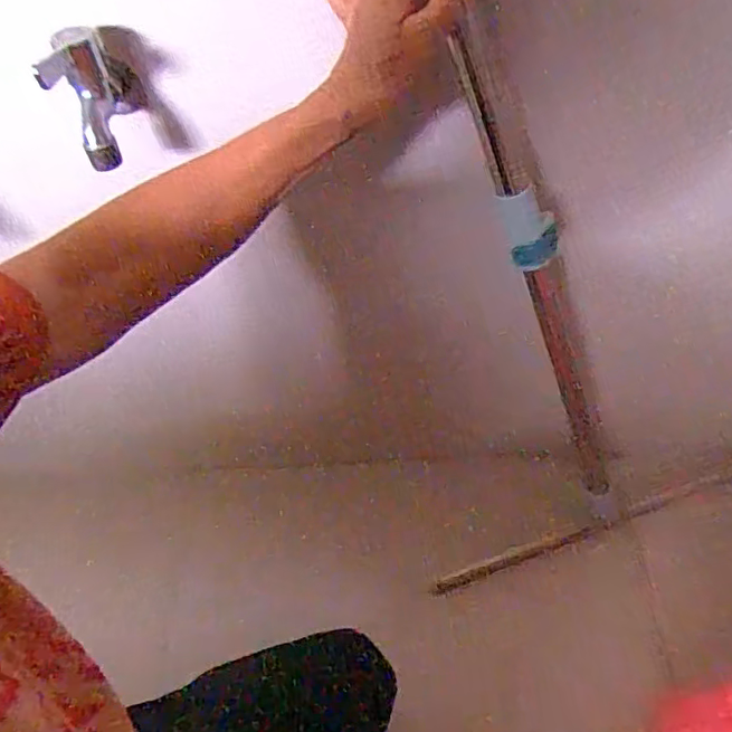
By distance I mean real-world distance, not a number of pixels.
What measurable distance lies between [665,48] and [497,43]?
14.9cm

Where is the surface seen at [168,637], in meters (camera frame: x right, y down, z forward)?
(-0.216, 0.296, 0.689)

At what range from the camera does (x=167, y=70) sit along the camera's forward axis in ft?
1.583

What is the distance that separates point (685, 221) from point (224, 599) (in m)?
0.630

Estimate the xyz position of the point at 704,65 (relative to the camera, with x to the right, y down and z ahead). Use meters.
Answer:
(0.259, -0.230, 0.484)

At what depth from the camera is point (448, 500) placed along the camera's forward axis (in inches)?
29.02

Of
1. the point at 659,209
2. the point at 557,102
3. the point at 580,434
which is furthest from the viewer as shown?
the point at 580,434

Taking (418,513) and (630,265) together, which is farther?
(418,513)

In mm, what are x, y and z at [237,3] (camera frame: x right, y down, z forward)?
(-84, -237, 413)

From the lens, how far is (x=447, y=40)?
1.257 feet

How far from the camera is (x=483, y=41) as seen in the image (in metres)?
0.404

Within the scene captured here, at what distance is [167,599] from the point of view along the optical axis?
27.40 inches

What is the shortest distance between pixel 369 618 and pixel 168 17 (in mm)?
647

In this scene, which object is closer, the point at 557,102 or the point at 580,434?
the point at 557,102

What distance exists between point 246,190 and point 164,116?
0.150m

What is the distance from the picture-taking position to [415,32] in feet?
1.206

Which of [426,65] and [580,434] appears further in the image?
[580,434]

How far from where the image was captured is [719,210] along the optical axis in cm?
59.9

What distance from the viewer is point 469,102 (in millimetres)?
446

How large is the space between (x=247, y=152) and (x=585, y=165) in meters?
0.344

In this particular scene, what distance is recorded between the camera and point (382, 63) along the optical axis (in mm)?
375

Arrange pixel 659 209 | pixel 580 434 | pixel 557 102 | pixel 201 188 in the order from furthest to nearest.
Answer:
pixel 580 434 > pixel 659 209 > pixel 557 102 > pixel 201 188

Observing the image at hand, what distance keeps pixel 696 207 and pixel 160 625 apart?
2.286 ft
